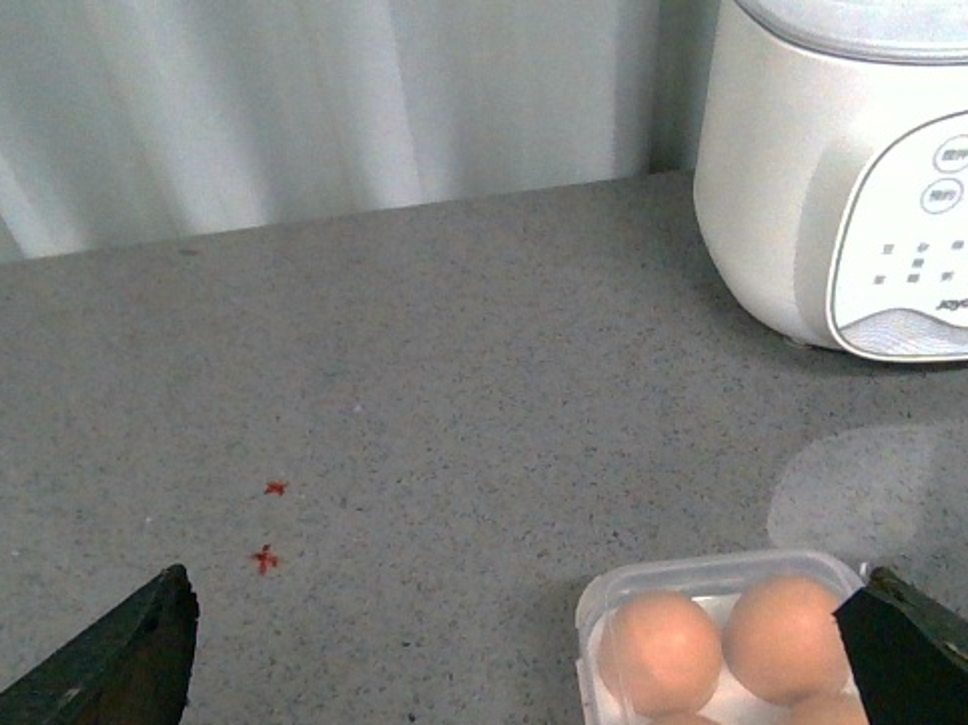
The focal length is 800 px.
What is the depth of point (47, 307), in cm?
59.9
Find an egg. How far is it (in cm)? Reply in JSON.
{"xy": [662, 645], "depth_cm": 26.2}
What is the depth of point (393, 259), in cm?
59.0
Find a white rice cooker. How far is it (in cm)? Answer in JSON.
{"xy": [894, 167], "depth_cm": 34.1}
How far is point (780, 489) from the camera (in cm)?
38.2
